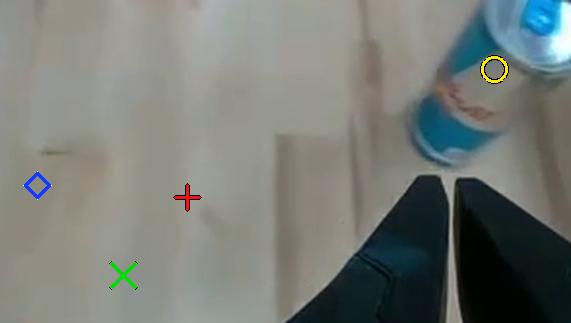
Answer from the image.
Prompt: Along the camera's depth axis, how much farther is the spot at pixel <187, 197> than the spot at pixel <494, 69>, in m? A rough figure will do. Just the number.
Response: 0.10

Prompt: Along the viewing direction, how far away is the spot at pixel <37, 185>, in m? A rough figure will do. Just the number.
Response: 0.35

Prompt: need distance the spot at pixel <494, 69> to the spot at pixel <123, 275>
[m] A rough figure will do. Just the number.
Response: 0.21

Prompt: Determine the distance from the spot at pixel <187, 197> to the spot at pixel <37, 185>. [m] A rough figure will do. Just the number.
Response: 0.07

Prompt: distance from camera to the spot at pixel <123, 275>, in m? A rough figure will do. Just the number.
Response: 0.34

